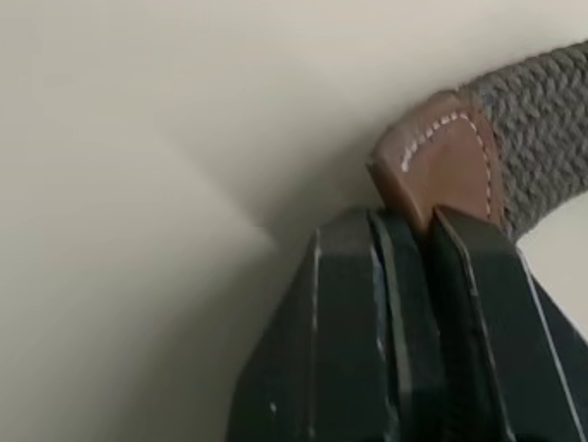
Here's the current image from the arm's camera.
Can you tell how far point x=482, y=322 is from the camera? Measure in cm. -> 6.5 cm
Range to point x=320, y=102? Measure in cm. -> 11.3 cm
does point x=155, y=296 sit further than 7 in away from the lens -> nope
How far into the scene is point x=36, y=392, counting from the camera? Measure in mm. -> 79 mm
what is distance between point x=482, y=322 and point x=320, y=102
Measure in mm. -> 58 mm
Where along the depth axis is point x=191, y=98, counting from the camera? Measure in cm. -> 10.1 cm
